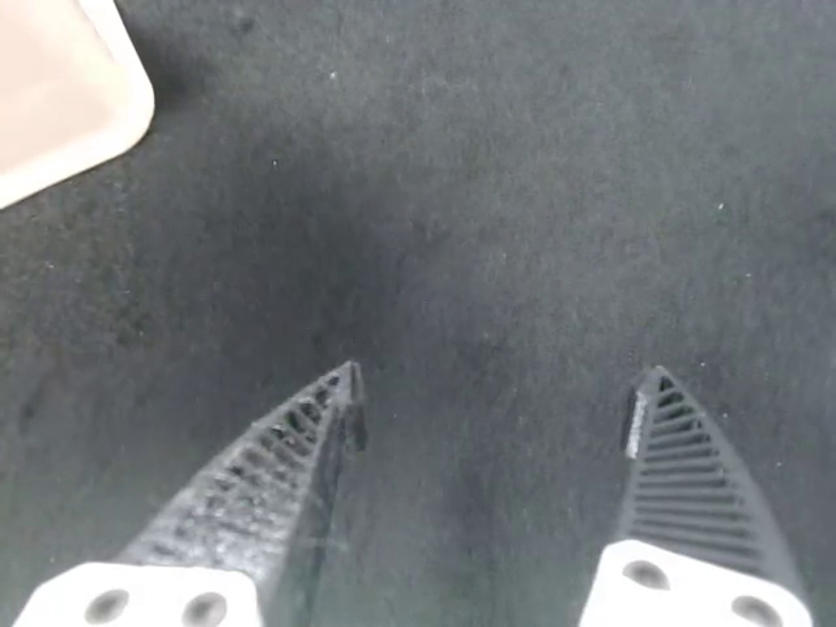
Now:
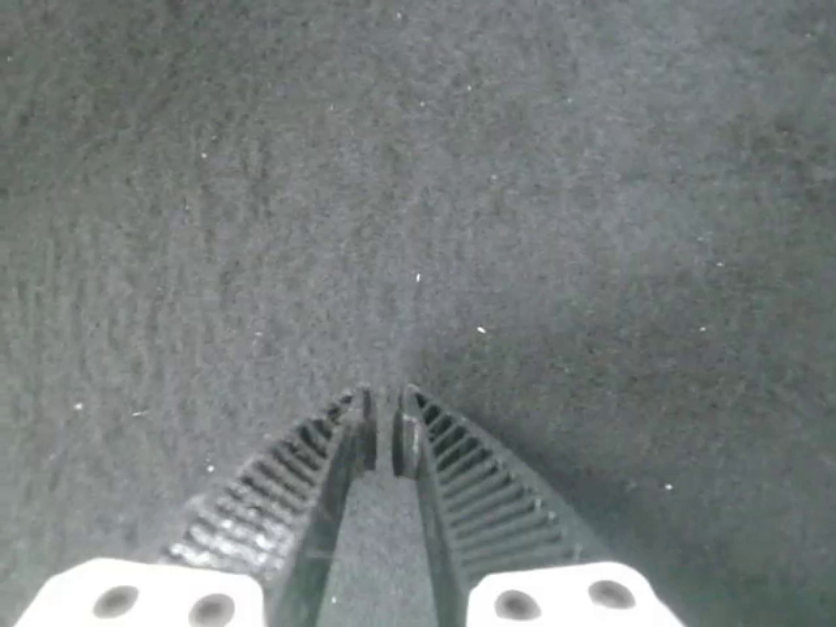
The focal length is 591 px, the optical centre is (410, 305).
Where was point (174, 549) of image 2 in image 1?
on the gripper
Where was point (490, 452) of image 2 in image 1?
on the gripper
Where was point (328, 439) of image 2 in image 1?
on the gripper
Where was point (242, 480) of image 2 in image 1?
on the gripper
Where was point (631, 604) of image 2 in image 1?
on the gripper
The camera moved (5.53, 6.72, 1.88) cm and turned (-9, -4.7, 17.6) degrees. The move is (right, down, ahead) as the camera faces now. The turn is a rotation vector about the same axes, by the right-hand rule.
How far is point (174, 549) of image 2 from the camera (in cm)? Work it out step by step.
Match in image 1: it moves with the camera, so can't triangulate
Depth by eye ~ 8.3 cm
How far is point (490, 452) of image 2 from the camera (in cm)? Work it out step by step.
Match in image 1: it moves with the camera, so can't triangulate
Depth by eye ~ 10.5 cm
